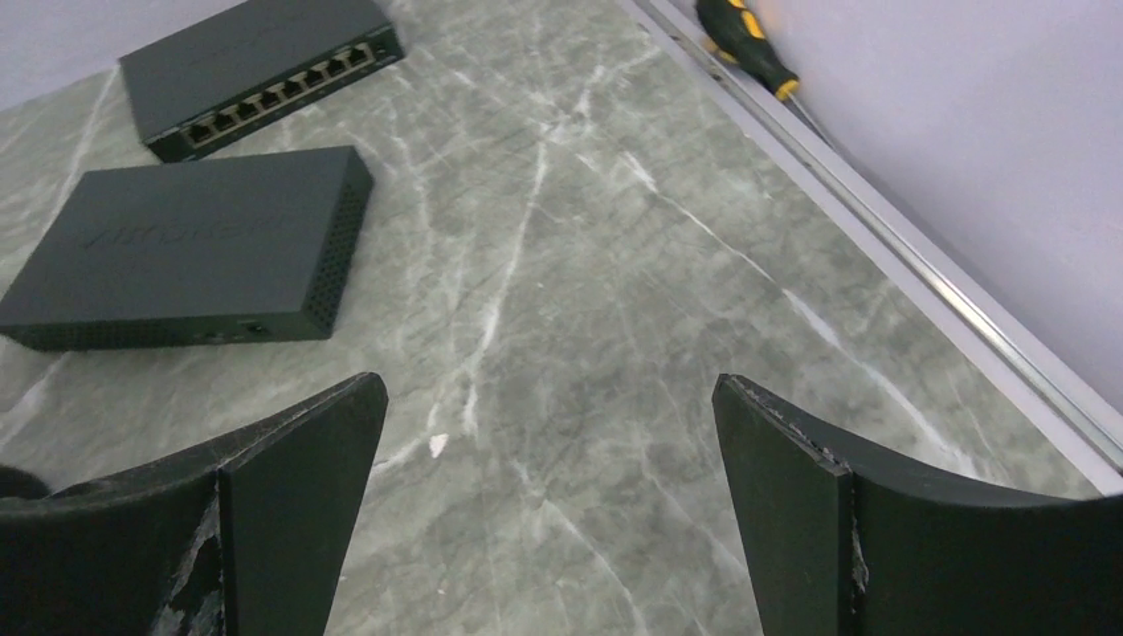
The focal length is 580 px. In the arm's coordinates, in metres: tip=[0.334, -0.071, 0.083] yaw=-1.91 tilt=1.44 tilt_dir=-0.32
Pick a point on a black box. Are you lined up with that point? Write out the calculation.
Black box: at (192, 252)
Going straight down, the gripper lands at: (590, 476)
Gap right in the picture ≈ -0.184 m
Gap up in the picture ≈ 0.105 m
Picture right, in the arm's axes = (cos(yaw), sin(yaw)) = (cos(-1.91), sin(-1.91)) = (-0.333, -0.943)
Picture up, in the arm's axes = (-sin(yaw), cos(yaw)) = (0.943, -0.333)
Move = gap right * picture right + gap up * picture up = -0.184 * (-0.333, -0.943) + 0.105 * (0.943, -0.333) = (0.160, 0.139) m
New position = tip + move = (0.334, -0.071) + (0.160, 0.139) = (0.494, 0.068) m
Length of the move = sqrt(0.160^2 + 0.139^2) = 0.212 m
Lined up (within 0.02 m)? 0.212 >= 0.02, so no
